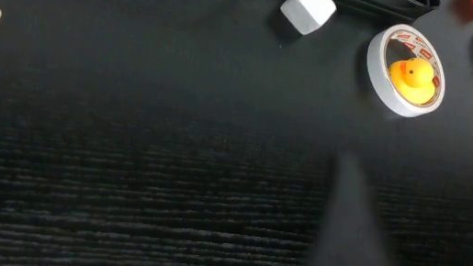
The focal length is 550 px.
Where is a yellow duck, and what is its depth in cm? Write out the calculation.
Location: (412, 75)
Edges: (409, 60), (417, 104)
Size in the image = √((417 − 409)² + (104 − 60)²) = 45 px
Real size ≈ 4.5 cm
Distance = focal length × real size ÷ size in the image = 550 × 4.5 ÷ 45 = 55.0 cm
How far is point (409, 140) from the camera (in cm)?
55.8
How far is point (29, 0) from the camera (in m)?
0.39
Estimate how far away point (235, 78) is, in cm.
46.7
